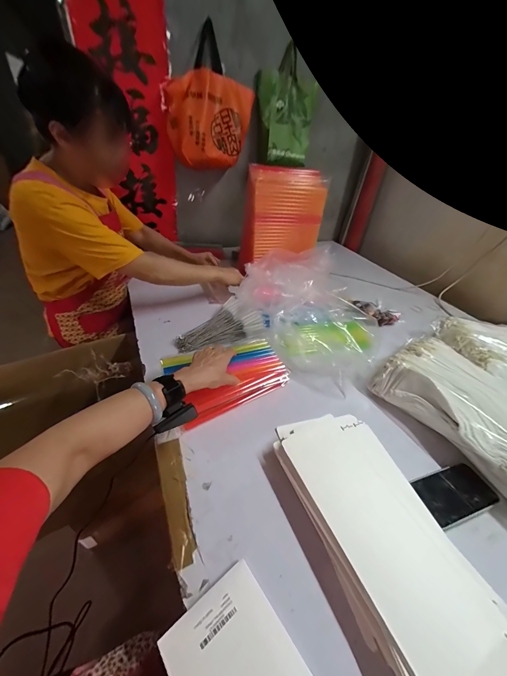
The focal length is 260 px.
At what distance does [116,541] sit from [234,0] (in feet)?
6.240

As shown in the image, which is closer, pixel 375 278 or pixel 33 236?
pixel 33 236

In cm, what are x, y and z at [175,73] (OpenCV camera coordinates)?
(-27.9, -93.8, 92.8)

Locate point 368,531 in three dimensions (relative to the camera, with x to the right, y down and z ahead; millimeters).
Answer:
(172, 289, 389)

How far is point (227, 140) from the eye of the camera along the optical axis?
39.80 inches

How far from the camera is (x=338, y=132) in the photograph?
47.72 inches

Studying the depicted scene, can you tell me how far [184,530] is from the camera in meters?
0.397

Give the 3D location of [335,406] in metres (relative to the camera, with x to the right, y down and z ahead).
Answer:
(0.191, 0.159, 0.609)

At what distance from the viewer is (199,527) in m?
0.404

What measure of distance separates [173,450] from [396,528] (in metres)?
0.387

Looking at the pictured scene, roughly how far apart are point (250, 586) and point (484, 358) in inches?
29.97

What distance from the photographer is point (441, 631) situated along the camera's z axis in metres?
0.302

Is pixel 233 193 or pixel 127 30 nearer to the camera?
pixel 127 30

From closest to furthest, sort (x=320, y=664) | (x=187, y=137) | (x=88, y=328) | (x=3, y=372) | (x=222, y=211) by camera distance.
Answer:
1. (x=320, y=664)
2. (x=3, y=372)
3. (x=88, y=328)
4. (x=187, y=137)
5. (x=222, y=211)

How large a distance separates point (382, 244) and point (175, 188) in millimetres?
1156

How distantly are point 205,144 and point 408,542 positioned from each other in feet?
4.227

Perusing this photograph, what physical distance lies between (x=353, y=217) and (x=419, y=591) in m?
1.600

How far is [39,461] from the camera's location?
26.9 cm

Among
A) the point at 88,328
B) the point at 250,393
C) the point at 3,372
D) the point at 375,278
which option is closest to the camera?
the point at 250,393

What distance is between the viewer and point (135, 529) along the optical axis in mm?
934

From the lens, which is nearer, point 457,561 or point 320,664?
point 320,664

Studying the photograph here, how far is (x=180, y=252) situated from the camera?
1.020m

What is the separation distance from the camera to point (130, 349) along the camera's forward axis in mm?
811
